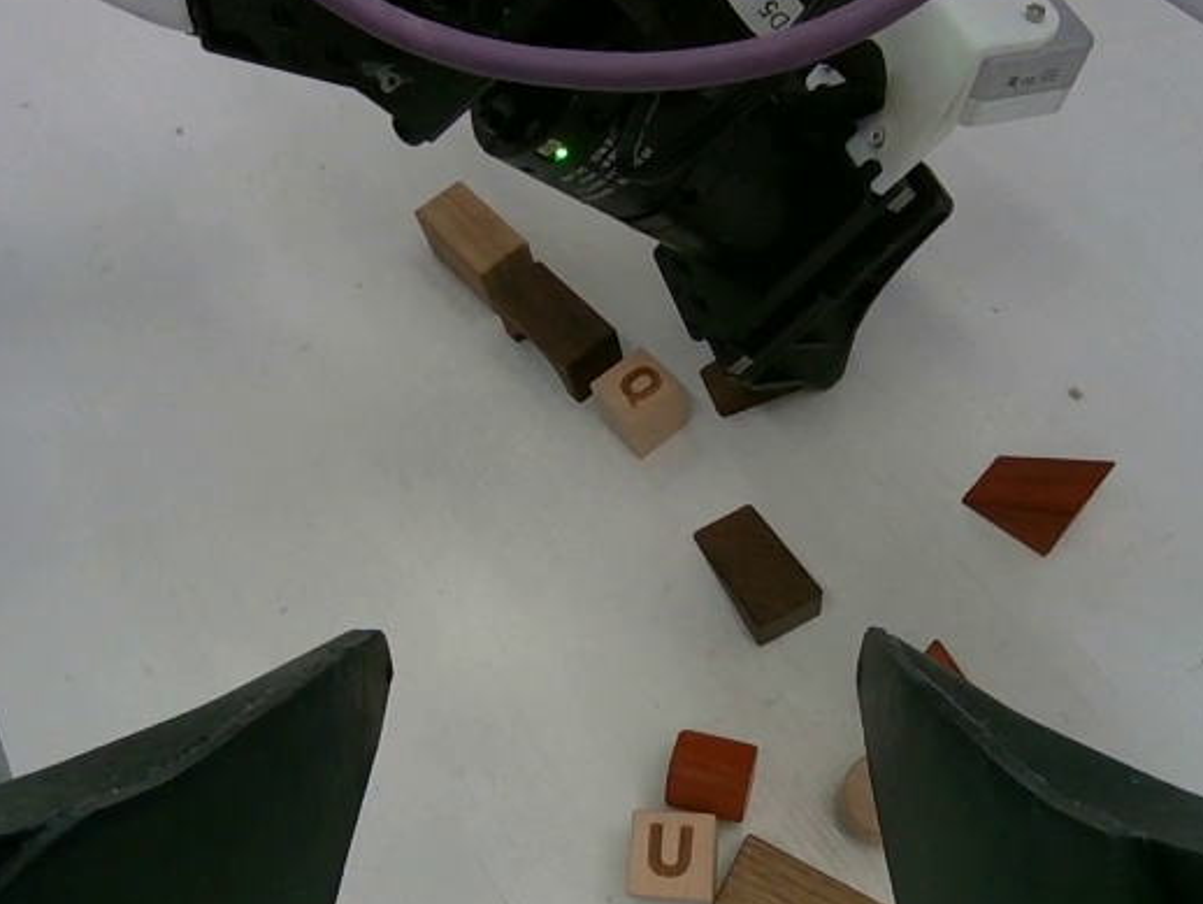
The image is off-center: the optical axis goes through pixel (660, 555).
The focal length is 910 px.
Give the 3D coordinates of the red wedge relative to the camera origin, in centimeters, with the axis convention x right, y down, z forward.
[15.0, -2.3, 36.2]
